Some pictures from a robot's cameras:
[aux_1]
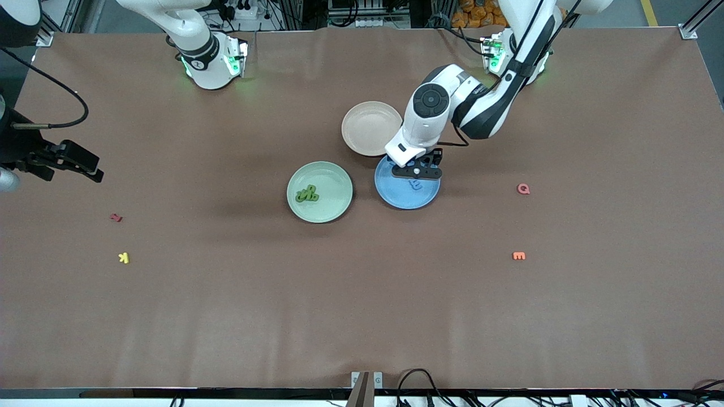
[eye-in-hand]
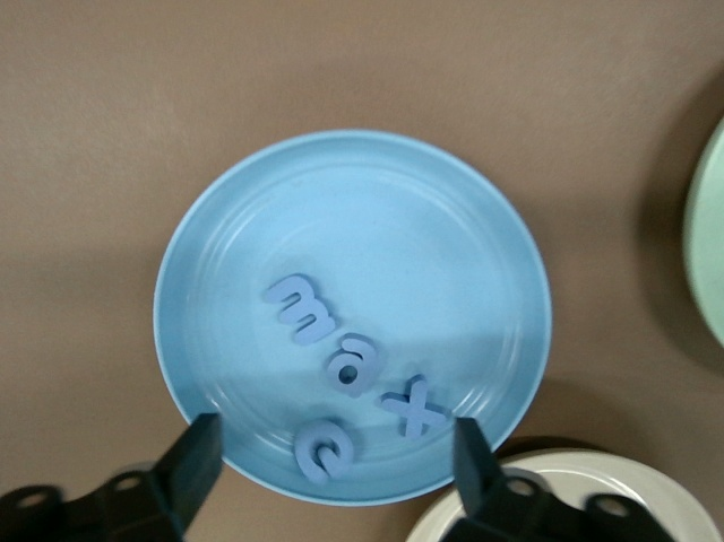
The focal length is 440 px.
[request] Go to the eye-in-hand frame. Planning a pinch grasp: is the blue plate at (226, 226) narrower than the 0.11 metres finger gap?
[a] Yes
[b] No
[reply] [b]
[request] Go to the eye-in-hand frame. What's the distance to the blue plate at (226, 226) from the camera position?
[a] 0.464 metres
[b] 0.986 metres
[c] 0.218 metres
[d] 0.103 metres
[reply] [c]
